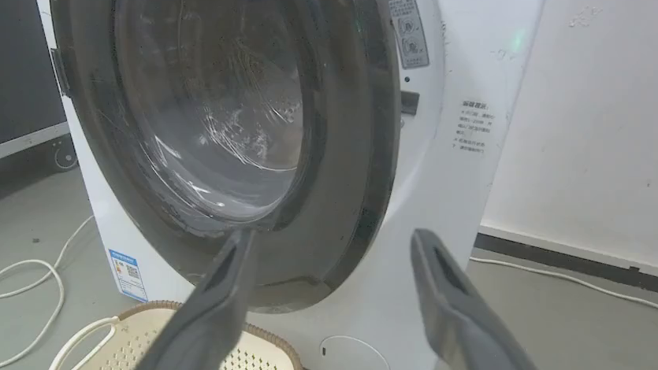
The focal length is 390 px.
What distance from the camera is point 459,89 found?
1.170 ft

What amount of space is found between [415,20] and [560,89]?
0.59m

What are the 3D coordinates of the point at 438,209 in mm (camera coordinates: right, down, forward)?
(116, 26, 410)

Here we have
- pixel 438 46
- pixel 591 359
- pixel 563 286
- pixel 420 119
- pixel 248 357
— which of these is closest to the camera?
pixel 438 46

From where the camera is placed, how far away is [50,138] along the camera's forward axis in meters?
1.20

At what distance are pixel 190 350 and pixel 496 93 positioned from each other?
1.127ft

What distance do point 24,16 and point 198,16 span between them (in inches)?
36.35

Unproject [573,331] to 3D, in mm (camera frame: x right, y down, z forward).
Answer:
(500, 300, 761)

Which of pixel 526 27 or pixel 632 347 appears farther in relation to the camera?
pixel 632 347

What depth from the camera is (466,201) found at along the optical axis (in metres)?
0.40

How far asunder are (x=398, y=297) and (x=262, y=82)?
1.049ft

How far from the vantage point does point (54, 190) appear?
1197 millimetres

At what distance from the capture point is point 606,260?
882 mm

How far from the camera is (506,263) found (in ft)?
3.13

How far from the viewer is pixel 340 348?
56.4 cm

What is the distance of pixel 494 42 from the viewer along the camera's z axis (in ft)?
1.09

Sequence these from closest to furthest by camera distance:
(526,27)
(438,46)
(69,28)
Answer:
1. (526,27)
2. (438,46)
3. (69,28)

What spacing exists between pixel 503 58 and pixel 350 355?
44.3cm

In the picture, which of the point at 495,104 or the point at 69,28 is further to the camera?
the point at 69,28

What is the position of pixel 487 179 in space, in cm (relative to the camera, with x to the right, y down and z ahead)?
(15.3, -0.5, 37.8)

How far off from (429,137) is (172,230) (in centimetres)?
35.1

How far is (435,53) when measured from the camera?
14.45 inches

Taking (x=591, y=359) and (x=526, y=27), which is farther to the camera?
(x=591, y=359)
